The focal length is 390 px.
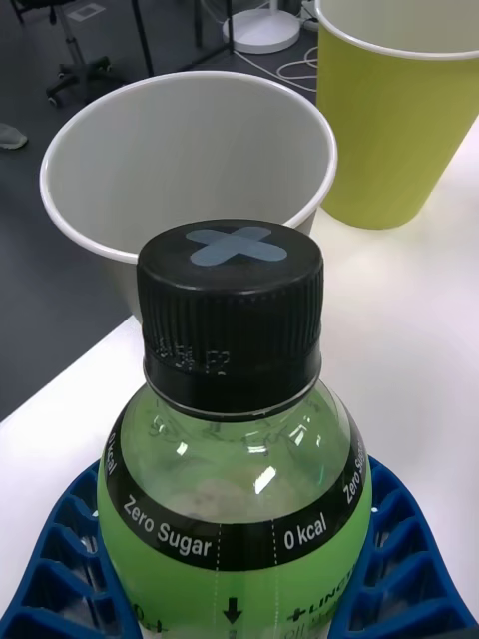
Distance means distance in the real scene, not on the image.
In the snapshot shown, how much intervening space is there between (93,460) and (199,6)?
9.491 feet

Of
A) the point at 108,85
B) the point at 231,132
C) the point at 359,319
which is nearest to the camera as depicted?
the point at 231,132

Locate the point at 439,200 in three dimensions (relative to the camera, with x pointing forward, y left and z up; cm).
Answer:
(55.7, -28.8, 17.4)

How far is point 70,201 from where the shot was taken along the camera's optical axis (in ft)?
0.98

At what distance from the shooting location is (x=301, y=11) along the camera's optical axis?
2.41m

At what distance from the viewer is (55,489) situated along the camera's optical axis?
0.38 m

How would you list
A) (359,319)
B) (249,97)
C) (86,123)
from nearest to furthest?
(86,123), (249,97), (359,319)

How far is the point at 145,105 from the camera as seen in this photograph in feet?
1.10

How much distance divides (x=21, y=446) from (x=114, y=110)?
0.34 meters

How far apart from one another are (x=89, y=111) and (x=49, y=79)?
8.241 ft

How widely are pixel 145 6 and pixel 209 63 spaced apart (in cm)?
86.3

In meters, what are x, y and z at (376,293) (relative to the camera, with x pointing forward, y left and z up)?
(0.480, -0.170, 0.035)

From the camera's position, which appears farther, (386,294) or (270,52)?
(270,52)

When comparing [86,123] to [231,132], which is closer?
[86,123]

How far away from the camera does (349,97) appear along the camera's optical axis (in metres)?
0.39

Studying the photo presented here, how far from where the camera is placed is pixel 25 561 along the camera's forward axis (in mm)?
349

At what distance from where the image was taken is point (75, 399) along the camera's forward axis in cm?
42.7

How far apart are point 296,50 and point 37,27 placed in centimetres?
179.0

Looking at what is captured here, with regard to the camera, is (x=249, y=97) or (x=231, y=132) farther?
(x=231, y=132)

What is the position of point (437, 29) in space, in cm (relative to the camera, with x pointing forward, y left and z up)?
(44.5, -22.9, 33.5)

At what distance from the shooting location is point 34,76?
229.3cm

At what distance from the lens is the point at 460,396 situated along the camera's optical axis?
1.340 ft

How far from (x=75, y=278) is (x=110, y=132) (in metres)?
1.26
